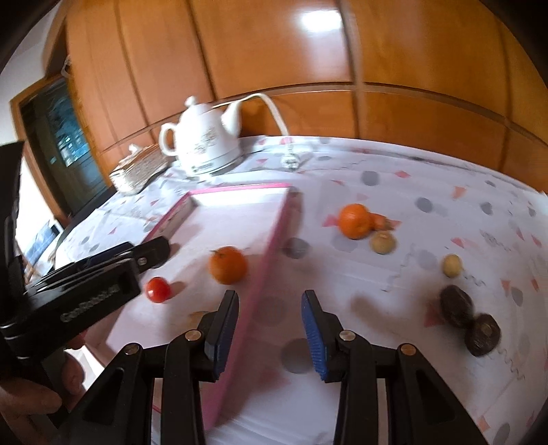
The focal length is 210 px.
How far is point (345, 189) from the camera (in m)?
0.305
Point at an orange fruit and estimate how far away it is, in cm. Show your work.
Position in the image: (227, 262)
Edge pixels: (210, 273), (245, 257)
Apparent span = √((245 - 210)² + (273 - 257)²) = 38 px
Physical span ≈ 3.7 cm
Distance = focal length × physical span / apparent span = 210 × 3.7 / 38 = 20.4 cm
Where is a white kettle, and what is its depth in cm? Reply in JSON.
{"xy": [206, 133], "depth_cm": 39.0}
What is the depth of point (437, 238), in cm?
20.8
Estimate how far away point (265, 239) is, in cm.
25.3
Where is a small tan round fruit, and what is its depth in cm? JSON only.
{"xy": [383, 241], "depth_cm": 19.9}
